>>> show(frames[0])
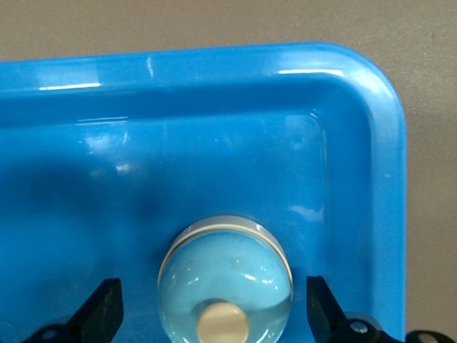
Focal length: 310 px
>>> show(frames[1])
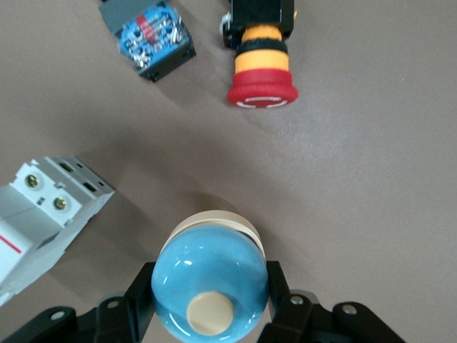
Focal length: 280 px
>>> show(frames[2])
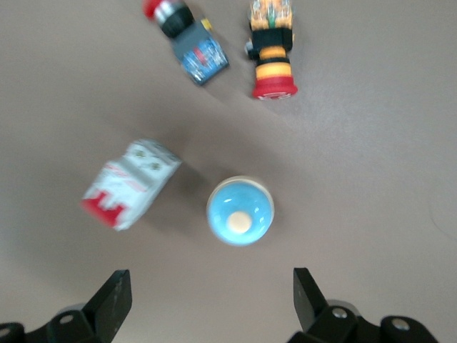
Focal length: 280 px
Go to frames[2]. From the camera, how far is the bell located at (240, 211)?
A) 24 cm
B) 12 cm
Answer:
A
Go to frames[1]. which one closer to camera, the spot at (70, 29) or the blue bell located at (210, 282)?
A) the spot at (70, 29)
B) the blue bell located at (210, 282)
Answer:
B
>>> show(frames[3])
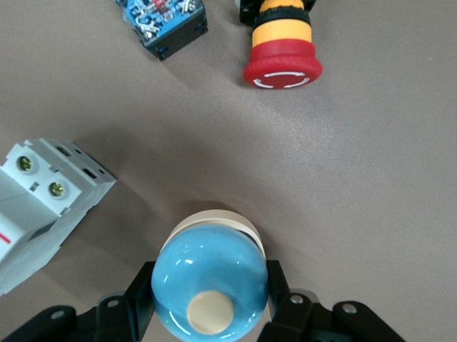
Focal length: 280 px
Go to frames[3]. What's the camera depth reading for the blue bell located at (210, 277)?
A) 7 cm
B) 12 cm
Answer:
B
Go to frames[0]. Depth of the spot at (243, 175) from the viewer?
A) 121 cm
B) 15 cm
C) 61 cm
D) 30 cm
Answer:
B
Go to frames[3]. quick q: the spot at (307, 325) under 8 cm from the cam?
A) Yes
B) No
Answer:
B
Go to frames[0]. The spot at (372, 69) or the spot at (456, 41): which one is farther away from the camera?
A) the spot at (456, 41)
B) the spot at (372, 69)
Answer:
A
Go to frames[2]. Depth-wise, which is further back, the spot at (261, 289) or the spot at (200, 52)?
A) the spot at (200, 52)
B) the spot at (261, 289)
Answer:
B
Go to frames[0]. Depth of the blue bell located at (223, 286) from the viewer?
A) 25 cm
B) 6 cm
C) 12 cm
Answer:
C
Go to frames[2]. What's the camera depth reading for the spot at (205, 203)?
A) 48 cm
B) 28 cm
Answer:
B
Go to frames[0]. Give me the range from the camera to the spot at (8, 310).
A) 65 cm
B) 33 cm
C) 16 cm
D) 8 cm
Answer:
C
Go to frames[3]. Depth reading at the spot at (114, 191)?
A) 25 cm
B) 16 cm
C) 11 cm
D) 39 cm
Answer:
B
